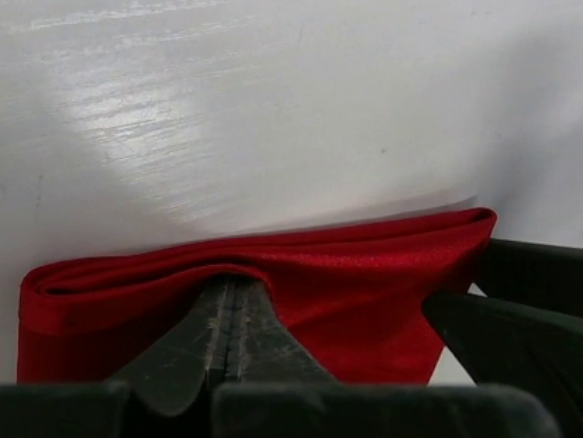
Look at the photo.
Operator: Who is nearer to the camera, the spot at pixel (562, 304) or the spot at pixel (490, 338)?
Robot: the spot at pixel (490, 338)
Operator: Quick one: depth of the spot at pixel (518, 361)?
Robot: ~17.7cm
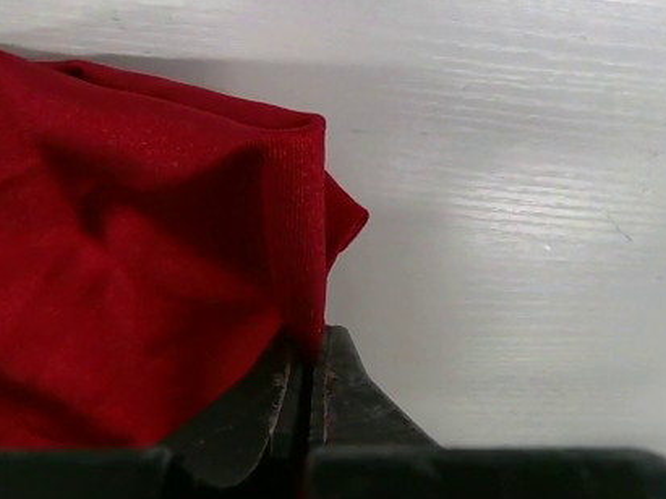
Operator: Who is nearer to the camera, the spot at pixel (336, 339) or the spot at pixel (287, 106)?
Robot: the spot at pixel (336, 339)
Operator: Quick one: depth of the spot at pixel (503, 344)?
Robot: ~21.4cm
